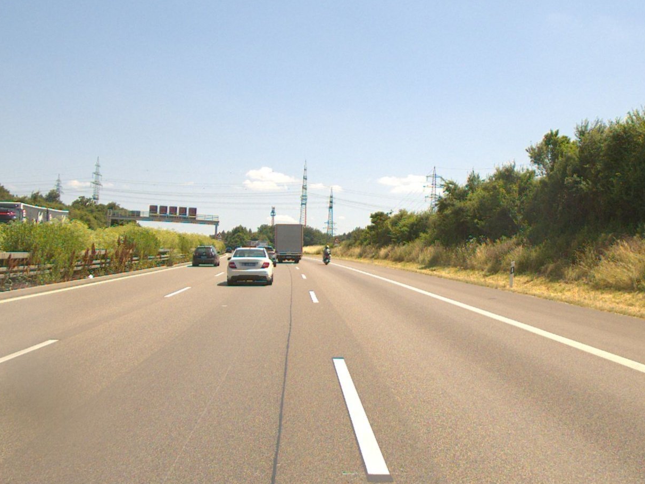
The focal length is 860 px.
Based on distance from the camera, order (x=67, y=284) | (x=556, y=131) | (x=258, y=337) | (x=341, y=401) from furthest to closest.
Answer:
(x=556, y=131) > (x=67, y=284) > (x=258, y=337) > (x=341, y=401)

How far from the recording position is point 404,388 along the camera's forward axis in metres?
9.37

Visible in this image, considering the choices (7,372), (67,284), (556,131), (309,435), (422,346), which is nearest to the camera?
(309,435)

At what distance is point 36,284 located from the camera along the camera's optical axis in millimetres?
29146

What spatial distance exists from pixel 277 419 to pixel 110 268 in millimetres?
33064

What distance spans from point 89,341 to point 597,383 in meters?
8.07

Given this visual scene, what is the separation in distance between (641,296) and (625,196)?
35.1 ft

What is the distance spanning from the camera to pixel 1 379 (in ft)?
32.7

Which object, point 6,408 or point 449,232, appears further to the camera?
point 449,232

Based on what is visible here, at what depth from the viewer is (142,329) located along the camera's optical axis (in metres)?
16.0

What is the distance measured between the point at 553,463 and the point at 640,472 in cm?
59

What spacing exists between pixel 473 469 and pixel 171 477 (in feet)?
6.89

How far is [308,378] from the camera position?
10.0 metres

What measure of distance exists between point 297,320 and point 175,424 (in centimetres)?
1057

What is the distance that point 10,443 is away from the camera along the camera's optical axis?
680cm

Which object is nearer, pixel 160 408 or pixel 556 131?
pixel 160 408

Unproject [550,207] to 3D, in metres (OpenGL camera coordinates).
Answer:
(12.81, 1.81, -47.92)

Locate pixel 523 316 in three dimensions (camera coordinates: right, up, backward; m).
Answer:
(4.75, -1.66, -20.17)

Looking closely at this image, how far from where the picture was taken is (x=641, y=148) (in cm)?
3800

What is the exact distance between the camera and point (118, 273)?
4115 cm

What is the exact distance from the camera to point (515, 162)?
57508 mm

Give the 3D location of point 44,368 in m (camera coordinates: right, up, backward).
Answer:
(-3.50, -1.52, -10.91)
